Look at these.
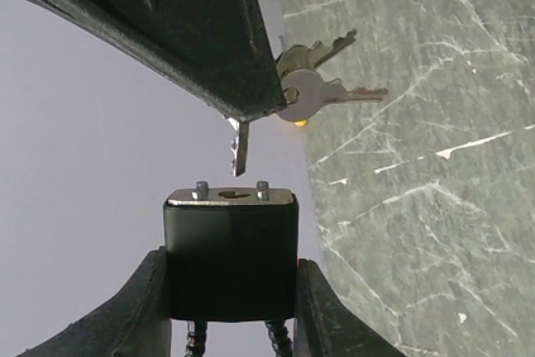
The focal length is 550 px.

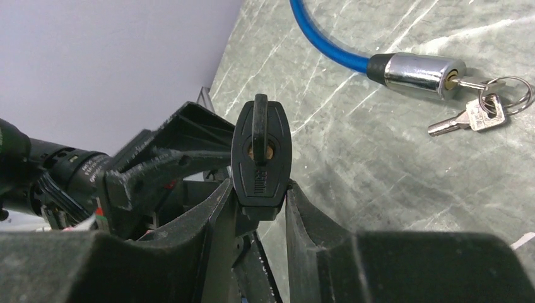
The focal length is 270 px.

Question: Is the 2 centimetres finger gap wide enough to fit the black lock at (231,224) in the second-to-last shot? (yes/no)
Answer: no

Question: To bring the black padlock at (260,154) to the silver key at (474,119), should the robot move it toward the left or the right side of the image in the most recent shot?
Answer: right

